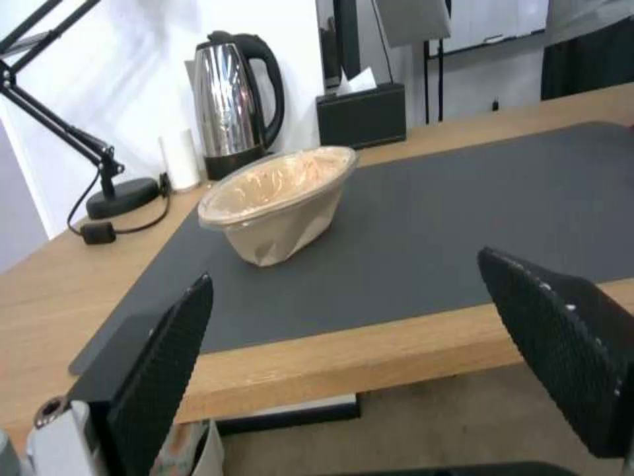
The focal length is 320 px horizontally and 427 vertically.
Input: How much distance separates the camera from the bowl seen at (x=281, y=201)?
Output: 309 millimetres.
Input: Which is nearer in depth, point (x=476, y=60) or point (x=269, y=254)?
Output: Point (x=269, y=254).
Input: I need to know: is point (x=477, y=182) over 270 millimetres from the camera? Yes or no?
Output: Yes.
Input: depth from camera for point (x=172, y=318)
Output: 98 millimetres.
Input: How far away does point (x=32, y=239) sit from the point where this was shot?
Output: 887 millimetres.
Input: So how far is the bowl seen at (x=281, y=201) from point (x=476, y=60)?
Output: 2942 millimetres.
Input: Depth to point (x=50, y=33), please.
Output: 581 millimetres.
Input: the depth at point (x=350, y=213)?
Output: 451 millimetres.
